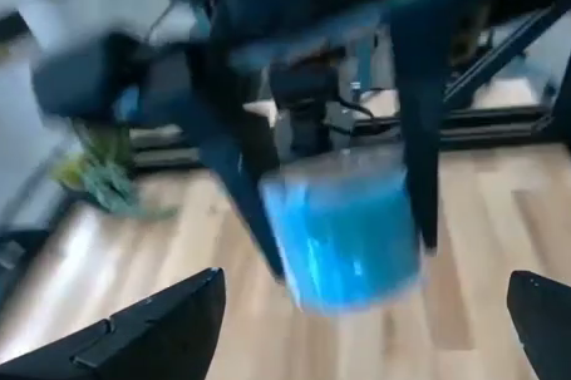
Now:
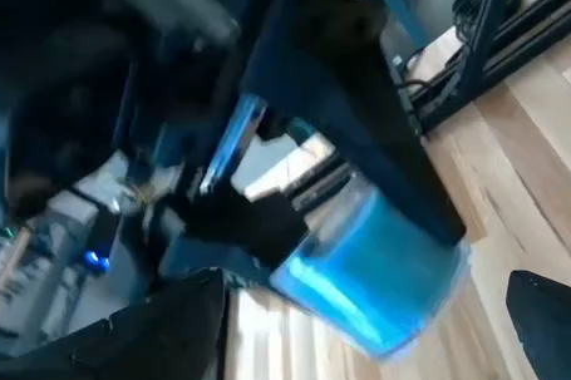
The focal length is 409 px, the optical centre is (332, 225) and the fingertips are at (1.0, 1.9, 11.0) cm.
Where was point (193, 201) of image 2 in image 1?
[211, 66]
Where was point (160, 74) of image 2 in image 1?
out of view
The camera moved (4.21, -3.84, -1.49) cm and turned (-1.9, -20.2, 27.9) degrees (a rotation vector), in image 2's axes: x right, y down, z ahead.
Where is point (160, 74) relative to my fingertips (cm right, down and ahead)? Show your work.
Match in image 1: out of view, so can't triangulate
Depth by eye ≈ 12.3 cm
Right of the camera = (x - centre x) * depth / focal length = (160 - 332) * 12.3 / 409 = -5.2 cm
Down from the camera = (y - centre y) * depth / focal length = (74 - 225) * 12.3 / 409 = -4.5 cm
Offset = (right, down, depth) - fingertips = (-5.2, -4.5, 12.3) - (1.0, 1.9, 11.0) = (-6.2, -6.4, 1.3) cm
Between the fingers? no
